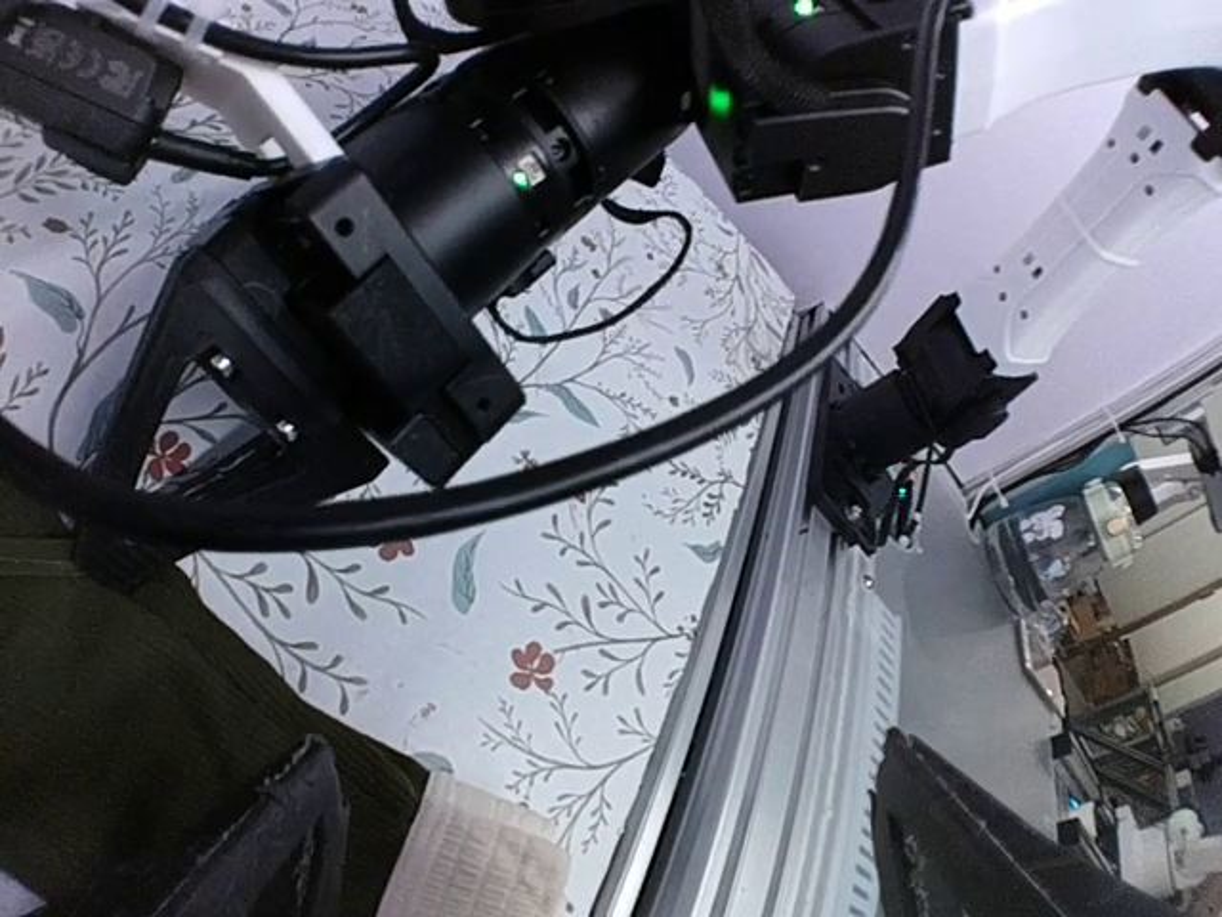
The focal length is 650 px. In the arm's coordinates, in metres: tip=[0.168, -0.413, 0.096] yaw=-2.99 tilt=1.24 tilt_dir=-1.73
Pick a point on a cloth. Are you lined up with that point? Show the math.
Cloth: at (482, 854)
Going straight down, the gripper lands at: (445, 804)
Gap right in the image ~ 0.007 m
Gap up in the image ~ -0.011 m
Image right, in the arm's axes = (cos(yaw), sin(yaw)) = (cos(-2.99), sin(-2.99)) = (-0.989, -0.151)
Image up, in the arm's axes = (-sin(yaw), cos(yaw)) = (0.151, -0.989)
Move = gap right * image right + gap up * image up = 0.007 * (-0.989, -0.151) + (-0.011) * (0.151, -0.989) = (-0.009, 0.010) m
Target = tip + move = (0.168, -0.413) + (-0.009, 0.010) = (0.159, -0.403) m
Distance to move = sqrt((-0.009)**2 + 0.010**2) = 0.013 m
Lined up (within 0.02 m)? 0.013 < 0.02, so yes
